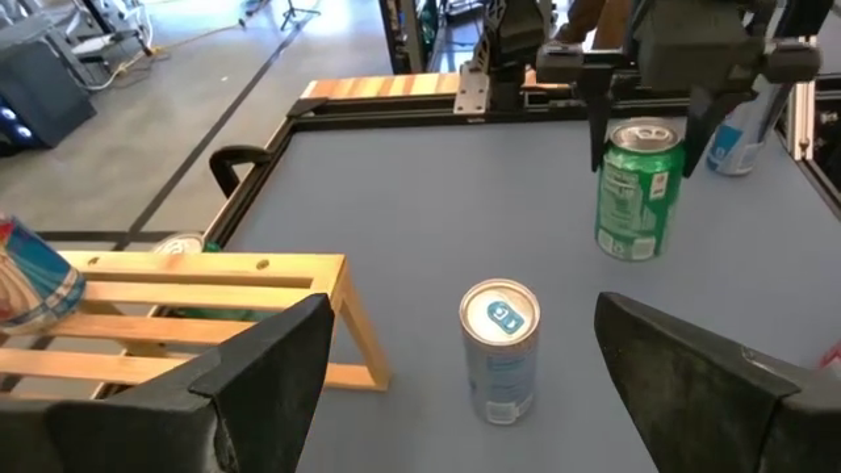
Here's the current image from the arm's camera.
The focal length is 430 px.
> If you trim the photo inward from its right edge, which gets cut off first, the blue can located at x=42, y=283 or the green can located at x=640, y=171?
the green can
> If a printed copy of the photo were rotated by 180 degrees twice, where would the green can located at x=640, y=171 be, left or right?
right
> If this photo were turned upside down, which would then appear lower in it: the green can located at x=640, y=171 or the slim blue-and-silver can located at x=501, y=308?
the green can
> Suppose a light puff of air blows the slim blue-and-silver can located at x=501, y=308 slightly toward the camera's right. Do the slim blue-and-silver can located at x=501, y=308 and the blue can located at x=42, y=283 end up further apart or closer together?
further apart
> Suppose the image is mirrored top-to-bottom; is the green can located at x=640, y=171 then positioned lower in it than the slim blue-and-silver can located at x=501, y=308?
yes
